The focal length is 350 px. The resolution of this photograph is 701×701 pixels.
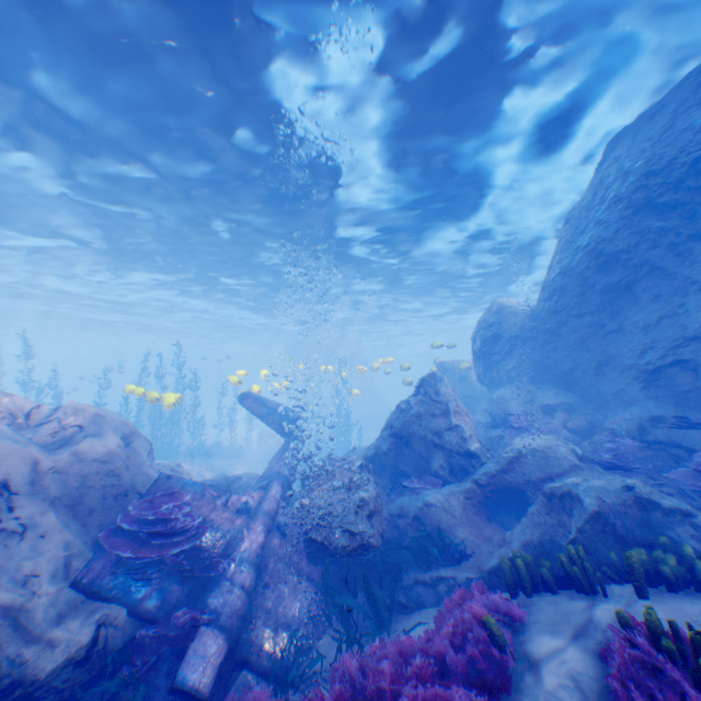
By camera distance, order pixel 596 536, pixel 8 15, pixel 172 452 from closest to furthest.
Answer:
pixel 596 536, pixel 8 15, pixel 172 452

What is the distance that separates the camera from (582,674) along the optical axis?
4.09m

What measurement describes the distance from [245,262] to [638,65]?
1937 centimetres

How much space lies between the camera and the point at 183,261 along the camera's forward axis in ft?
72.6

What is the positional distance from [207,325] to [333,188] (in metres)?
33.1

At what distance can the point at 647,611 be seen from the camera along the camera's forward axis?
374 cm

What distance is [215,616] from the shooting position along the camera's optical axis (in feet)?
20.2

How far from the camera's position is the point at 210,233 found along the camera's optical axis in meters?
18.4

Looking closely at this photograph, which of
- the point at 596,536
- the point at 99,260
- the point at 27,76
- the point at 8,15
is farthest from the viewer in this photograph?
the point at 99,260

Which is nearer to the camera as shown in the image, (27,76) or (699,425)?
(699,425)

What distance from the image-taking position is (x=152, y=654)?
5.58 meters

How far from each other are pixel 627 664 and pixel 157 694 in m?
6.17

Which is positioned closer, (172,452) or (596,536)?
(596,536)

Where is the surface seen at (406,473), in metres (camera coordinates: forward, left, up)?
(11.12, -1.79, -3.91)

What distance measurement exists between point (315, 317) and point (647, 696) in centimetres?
3552

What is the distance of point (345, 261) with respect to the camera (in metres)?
22.0

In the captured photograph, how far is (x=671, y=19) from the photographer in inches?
308

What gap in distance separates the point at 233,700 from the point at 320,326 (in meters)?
38.3

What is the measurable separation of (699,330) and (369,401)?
126ft

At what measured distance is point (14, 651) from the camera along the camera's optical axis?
4.80 m

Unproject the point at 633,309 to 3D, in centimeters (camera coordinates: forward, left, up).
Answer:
(1043, -843, 122)

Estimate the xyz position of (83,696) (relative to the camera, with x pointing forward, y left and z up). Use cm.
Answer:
(540, 411, -533)
